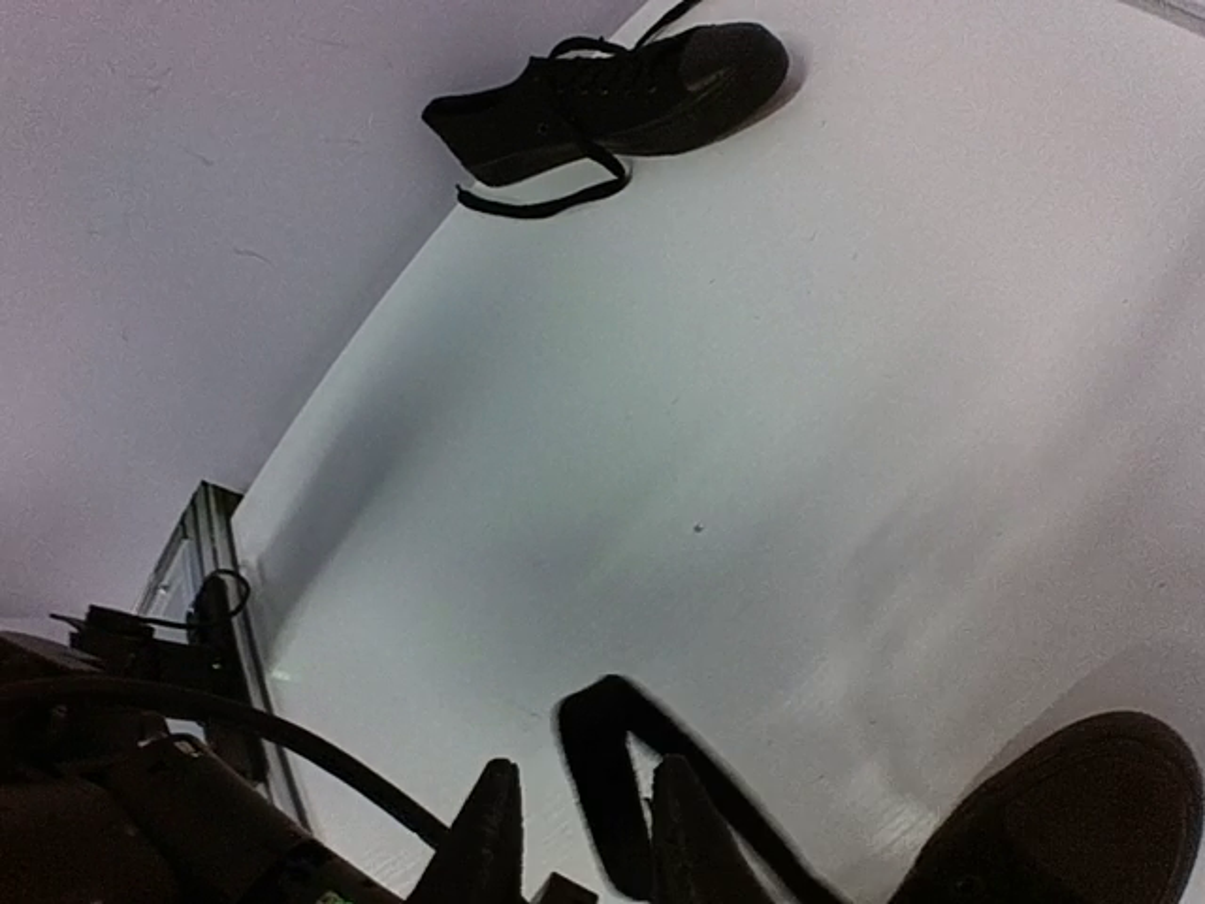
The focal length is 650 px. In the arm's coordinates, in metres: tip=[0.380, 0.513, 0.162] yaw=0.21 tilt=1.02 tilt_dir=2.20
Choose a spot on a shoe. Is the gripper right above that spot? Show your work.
Shoe: at (667, 95)
Going straight down, the gripper lands at: (834, 738)
Offset right in the image ≈ -0.021 m
Offset up in the image ≈ 0.324 m
Image right, in the arm's axes = (cos(yaw), sin(yaw)) = (cos(0.21), sin(0.21)) = (0.978, 0.208)
Image up, in the arm's axes = (-sin(yaw), cos(yaw)) = (-0.208, 0.978)
Move = offset right * image right + offset up * image up = -0.021 * (0.978, 0.208) + 0.324 * (-0.208, 0.978) = (-0.088, 0.313) m
New position = tip + move = (0.380, 0.513) + (-0.088, 0.313) = (0.292, 0.826) m
Distance to move = sqrt((-0.088)^2 + 0.313^2) = 0.325 m
Lined up (within 0.02 m)? 0.325 >= 0.02, so no
